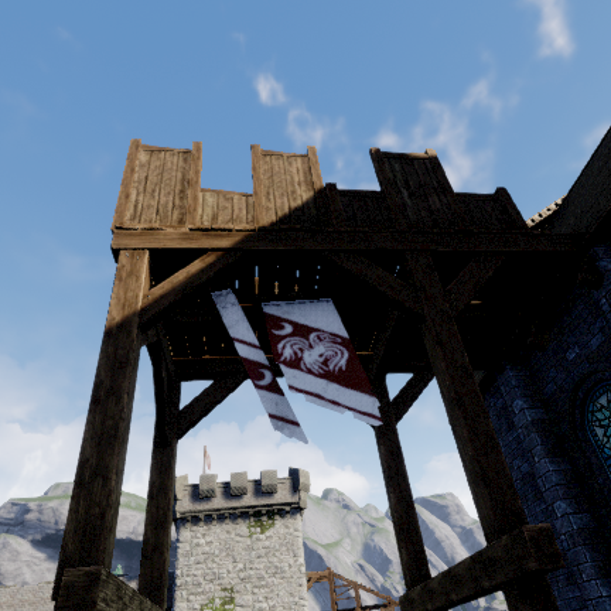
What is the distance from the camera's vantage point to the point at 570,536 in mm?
6833

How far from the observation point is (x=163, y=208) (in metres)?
6.67

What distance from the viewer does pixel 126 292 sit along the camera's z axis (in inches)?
217

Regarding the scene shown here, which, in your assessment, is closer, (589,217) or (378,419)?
(378,419)

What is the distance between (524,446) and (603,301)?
3775mm

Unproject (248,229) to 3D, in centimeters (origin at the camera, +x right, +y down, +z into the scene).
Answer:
(-78, -100, 636)

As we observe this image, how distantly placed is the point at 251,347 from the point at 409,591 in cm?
415

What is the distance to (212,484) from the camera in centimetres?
3607

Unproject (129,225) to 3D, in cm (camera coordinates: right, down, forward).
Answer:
(-231, -102, 618)

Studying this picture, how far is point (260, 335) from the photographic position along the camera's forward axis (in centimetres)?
815

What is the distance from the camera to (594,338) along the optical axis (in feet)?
23.4

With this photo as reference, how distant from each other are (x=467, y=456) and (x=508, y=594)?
4.24 ft

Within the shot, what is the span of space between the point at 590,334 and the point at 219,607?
3395 centimetres

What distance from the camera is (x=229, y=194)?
7.02 meters

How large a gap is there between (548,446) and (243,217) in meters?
6.50

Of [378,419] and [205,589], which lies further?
[205,589]

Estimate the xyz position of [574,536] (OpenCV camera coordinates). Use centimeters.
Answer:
(431, 370, 674)

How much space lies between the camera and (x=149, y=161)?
739 centimetres

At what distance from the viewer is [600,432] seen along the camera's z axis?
6.99 metres

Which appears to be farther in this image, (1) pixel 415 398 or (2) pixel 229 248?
(1) pixel 415 398

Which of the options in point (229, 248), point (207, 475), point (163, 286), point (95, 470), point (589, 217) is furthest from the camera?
point (207, 475)

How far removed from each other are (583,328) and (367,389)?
4.42 metres

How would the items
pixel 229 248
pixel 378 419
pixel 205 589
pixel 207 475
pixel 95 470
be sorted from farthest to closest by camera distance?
pixel 207 475 → pixel 205 589 → pixel 229 248 → pixel 378 419 → pixel 95 470
